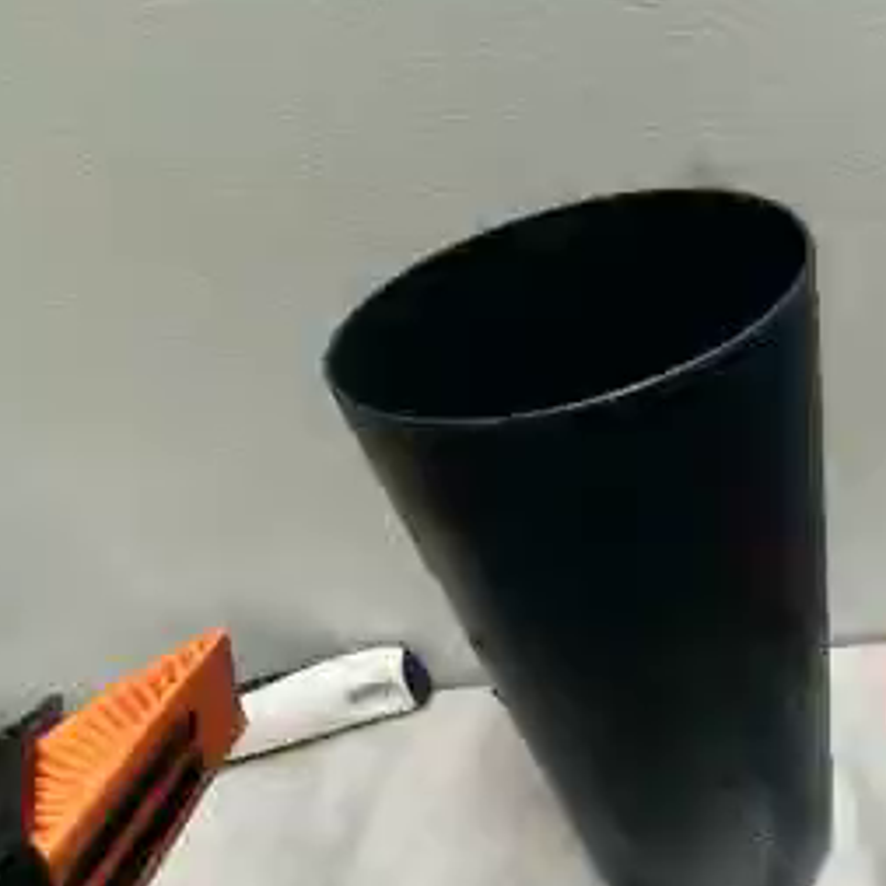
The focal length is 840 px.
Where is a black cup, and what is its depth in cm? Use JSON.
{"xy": [590, 537], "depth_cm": 13.2}
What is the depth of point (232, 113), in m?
0.200
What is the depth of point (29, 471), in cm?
27.3
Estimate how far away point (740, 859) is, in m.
0.192
